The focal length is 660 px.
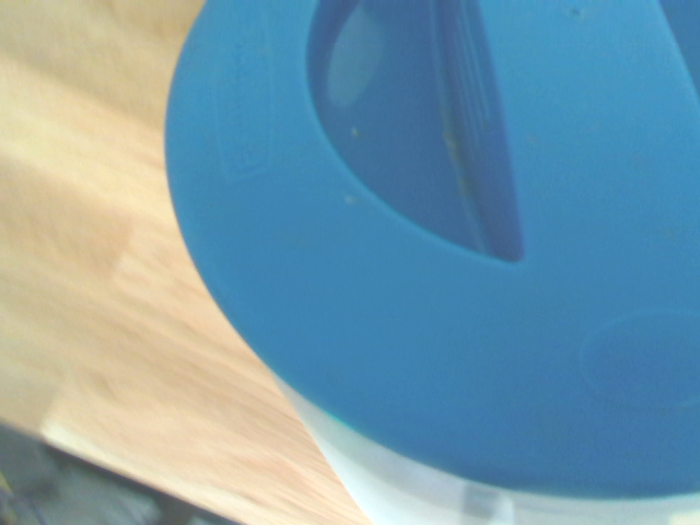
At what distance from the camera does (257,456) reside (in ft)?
1.388

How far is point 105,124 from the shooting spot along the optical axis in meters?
0.430

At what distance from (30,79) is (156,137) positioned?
8.8 centimetres

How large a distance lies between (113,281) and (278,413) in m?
0.135

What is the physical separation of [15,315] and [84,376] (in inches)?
2.29

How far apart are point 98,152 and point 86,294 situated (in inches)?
3.60

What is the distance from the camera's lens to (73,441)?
1.378 ft

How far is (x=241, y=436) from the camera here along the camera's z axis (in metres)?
0.423

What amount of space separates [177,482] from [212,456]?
0.027 metres

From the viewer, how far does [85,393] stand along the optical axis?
16.60 inches

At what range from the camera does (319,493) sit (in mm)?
424

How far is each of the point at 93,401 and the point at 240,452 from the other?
97 millimetres

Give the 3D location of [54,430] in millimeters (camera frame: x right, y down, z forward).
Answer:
(-187, 109, 420)

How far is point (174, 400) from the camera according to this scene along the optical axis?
423mm

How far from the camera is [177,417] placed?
42.3 centimetres

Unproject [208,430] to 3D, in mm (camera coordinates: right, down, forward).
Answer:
(-91, 110, 423)

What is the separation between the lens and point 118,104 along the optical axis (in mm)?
431

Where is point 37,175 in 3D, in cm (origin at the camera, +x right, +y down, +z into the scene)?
(-20.0, -5.2, 42.7)
